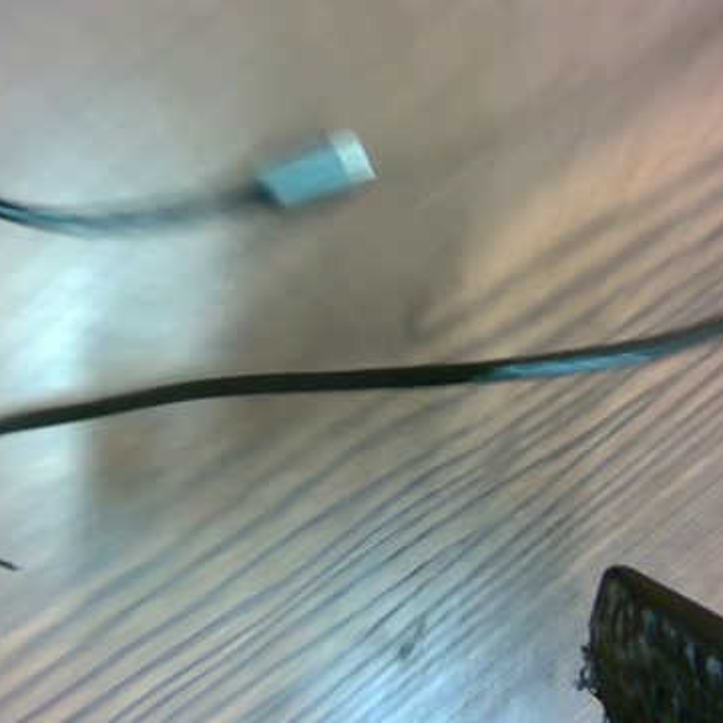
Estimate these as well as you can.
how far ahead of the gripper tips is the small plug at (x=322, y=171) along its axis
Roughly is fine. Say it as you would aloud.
twelve centimetres
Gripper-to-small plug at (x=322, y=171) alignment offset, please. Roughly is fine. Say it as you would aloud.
one centimetre to the right / four centimetres up
